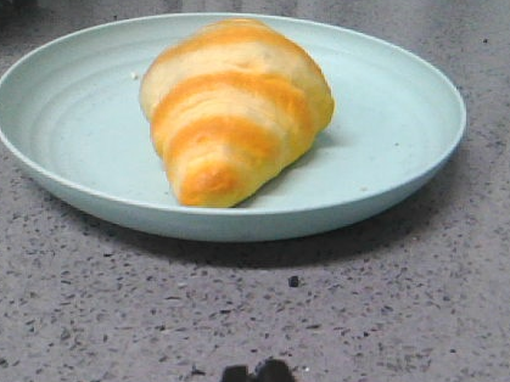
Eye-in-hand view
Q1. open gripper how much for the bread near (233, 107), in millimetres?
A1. 76 millimetres

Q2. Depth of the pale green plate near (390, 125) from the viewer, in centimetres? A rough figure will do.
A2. 29 centimetres

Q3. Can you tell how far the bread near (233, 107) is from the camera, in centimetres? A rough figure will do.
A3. 23 centimetres

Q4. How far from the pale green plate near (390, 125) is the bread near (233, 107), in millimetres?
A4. 94 millimetres

